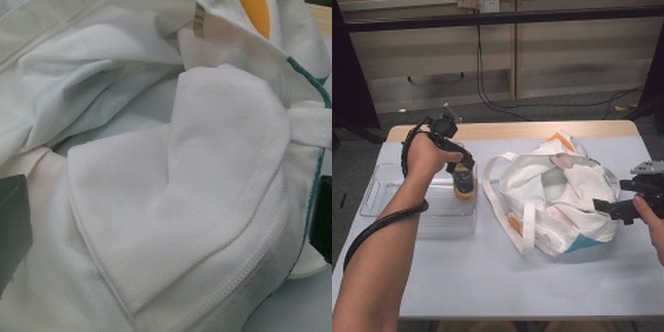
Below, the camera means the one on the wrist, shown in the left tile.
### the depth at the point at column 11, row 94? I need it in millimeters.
roughly 232 millimeters

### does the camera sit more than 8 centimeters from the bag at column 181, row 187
yes

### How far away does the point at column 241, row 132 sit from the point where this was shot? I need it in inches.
roughly 6.7 inches

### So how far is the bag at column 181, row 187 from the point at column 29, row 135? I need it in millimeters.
roughly 111 millimeters

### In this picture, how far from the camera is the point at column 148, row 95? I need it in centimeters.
roughly 27.6 centimeters

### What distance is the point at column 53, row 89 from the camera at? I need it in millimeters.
roughly 212 millimeters

